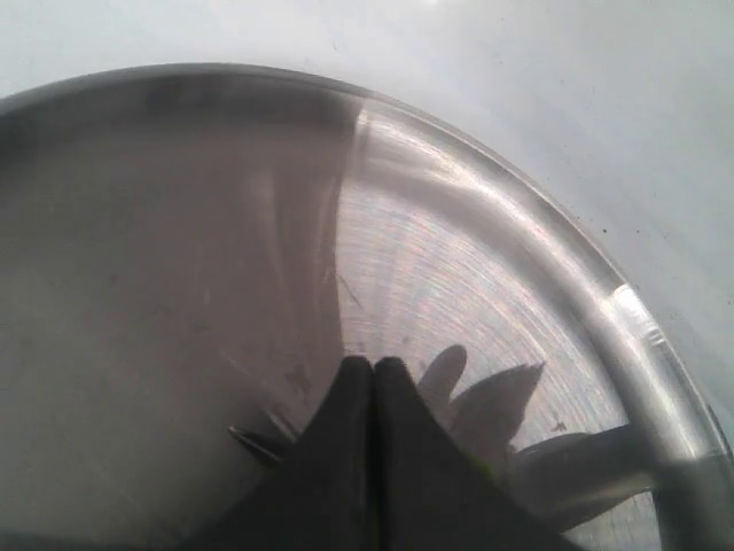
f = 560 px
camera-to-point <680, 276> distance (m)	0.24
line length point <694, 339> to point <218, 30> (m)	0.21
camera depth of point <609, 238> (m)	0.22
